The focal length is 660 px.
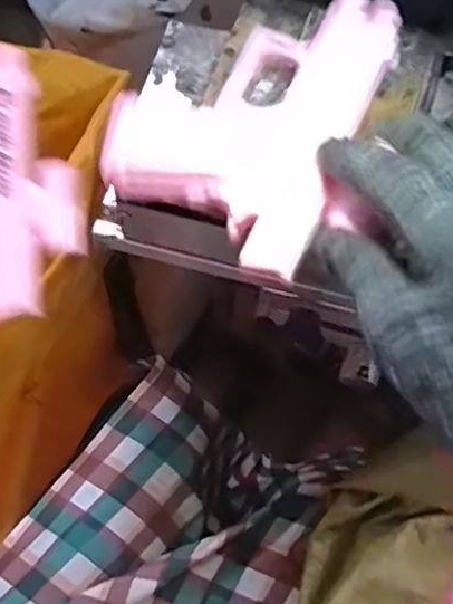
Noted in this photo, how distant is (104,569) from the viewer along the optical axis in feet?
1.618

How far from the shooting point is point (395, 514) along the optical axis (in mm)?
448

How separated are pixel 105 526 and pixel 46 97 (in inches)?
14.83

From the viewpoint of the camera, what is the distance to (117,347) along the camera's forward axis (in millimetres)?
787

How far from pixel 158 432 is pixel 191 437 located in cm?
3.0

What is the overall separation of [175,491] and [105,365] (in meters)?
0.286

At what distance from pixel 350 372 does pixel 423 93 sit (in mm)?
181

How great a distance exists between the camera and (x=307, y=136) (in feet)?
1.004

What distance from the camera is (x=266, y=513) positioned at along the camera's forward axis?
1.692 ft

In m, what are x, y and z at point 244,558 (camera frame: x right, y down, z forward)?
(0.013, 0.199, 0.517)

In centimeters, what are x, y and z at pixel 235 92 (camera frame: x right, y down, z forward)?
(0.4, -10.1, 31.8)

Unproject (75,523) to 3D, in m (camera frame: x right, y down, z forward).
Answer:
(-0.118, 0.171, 0.506)

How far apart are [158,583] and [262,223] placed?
315 mm

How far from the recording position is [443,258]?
0.253 meters

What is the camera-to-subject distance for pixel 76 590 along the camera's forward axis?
0.484m

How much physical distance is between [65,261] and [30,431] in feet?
0.853

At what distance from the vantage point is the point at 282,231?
298 millimetres

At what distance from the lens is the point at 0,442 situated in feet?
2.207

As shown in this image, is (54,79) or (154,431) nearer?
(154,431)
